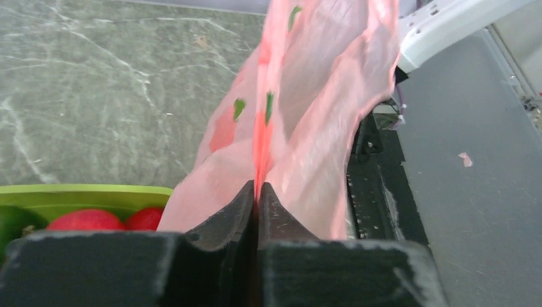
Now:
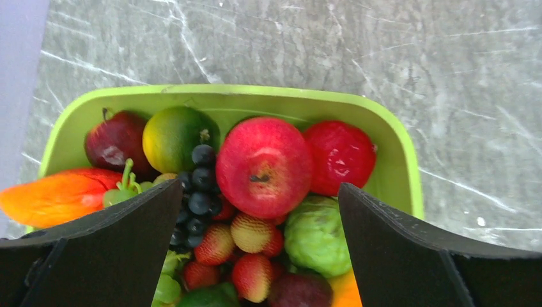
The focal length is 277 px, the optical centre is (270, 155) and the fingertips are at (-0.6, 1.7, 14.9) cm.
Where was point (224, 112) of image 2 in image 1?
[53, 208]
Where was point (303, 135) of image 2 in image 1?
[122, 221]
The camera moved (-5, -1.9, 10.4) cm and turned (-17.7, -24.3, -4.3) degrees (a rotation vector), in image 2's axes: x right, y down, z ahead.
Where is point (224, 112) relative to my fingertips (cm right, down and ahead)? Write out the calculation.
Same point in image 1: (53, 208)
Lens distortion: small, but the parallax is too slight for a reliable depth
Estimated depth ~ 29.3 cm
Right of the camera = (x - centre x) * depth / focal length = (224 - 270) * 29.3 / 277 = -4.9 cm
Down from the camera = (y - centre y) * depth / focal length = (112 - 155) * 29.3 / 277 = -4.5 cm
From the fingertips = (right, down, depth) - fingertips = (-4.9, -4.5, 29.3) - (-0.6, 1.7, 14.9) = (-4.3, -6.2, 14.4) cm
Between the fingers? no
